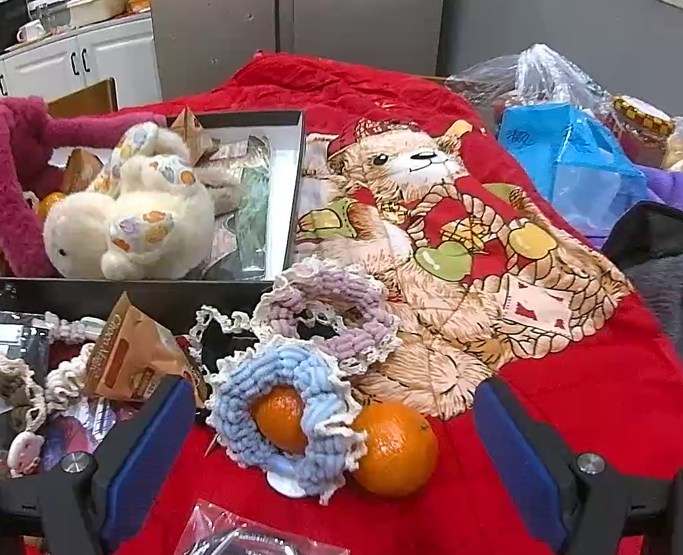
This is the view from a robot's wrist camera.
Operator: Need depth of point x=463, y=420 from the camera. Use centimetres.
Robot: About 17.2 centimetres.
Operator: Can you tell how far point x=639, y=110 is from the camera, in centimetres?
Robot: Depth: 24.7 centimetres.
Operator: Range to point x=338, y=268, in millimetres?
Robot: Around 195 millimetres.
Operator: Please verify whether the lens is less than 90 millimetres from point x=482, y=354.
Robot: No
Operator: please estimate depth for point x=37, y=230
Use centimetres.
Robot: 19.3 centimetres or so.
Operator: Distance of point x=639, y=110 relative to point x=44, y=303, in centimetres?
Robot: About 44.8 centimetres apart.
